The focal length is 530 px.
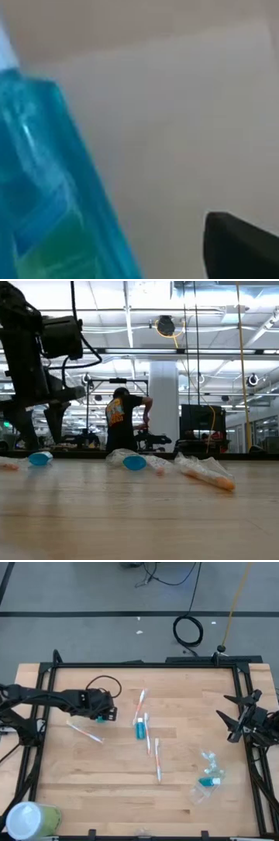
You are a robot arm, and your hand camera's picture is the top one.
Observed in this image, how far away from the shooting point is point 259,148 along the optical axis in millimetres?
162

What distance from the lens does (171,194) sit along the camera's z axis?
0.155 metres

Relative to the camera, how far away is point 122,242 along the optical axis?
0.139m

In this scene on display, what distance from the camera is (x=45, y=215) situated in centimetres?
12.3

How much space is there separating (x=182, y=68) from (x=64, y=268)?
0.066 metres

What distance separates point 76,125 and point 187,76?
0.115ft

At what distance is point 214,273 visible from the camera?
0.345 feet

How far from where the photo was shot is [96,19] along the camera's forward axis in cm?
14.7

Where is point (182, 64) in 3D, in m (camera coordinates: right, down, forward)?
(0.012, -0.021, 0.155)

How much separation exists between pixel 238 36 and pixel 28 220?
0.268 feet

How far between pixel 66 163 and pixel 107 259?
26 mm

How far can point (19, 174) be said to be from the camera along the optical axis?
12.1 centimetres

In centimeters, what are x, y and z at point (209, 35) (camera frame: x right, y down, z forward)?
(1.9, -3.0, 15.7)

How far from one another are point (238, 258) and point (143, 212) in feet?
0.200

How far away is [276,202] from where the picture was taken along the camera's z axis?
16.4 cm

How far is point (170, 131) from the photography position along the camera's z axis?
154 millimetres

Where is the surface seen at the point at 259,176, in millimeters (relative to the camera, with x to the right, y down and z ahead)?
(34, 11, 163)
